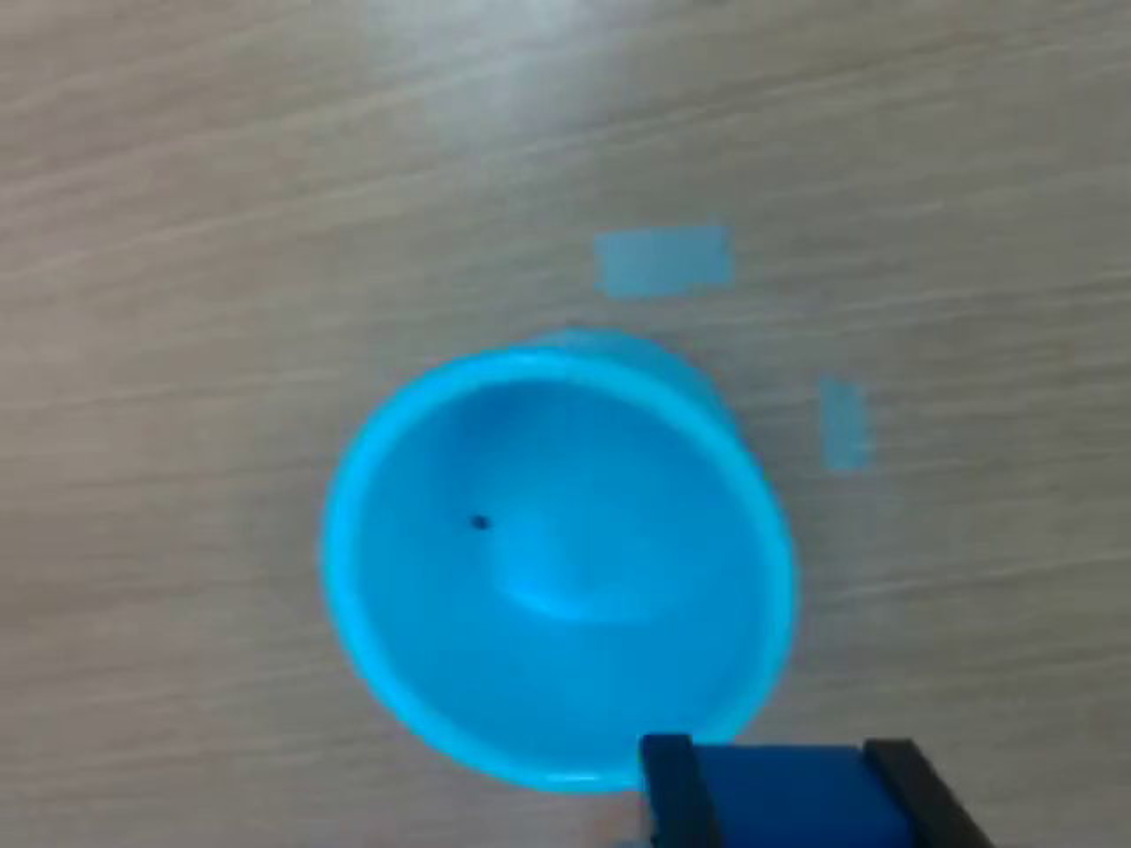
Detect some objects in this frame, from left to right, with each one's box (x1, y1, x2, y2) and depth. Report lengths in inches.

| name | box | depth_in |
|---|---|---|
| blue plastic cup | [323, 330, 795, 791] | 11.8 |
| blue tape piece | [594, 224, 733, 299] | 10.9 |
| blue tape piece | [820, 376, 871, 473] | 11.1 |

